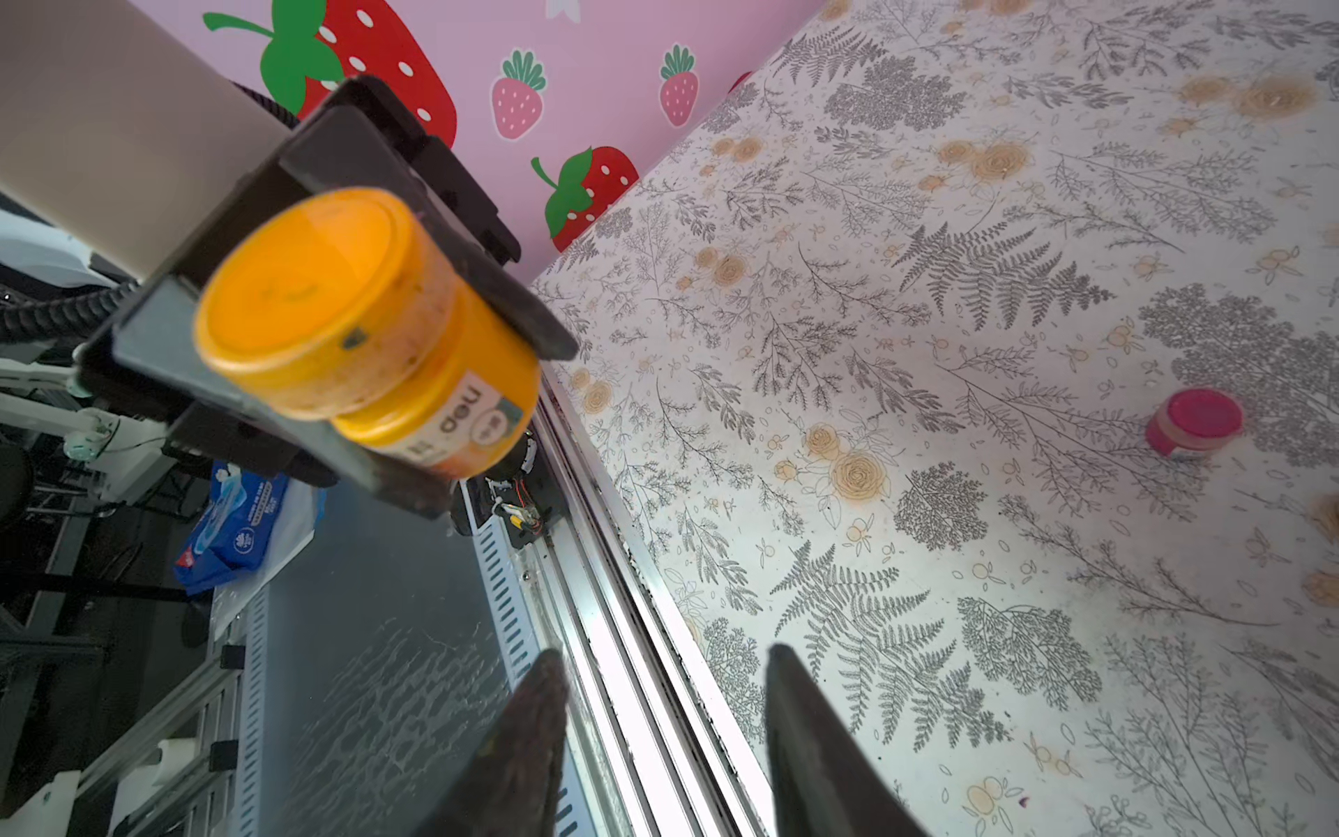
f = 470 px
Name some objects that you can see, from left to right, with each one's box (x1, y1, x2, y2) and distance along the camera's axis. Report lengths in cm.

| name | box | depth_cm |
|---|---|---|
| blue wipes package | [174, 461, 288, 595] | 66.4 |
| pink paint jar | [1145, 389, 1244, 456] | 27.2 |

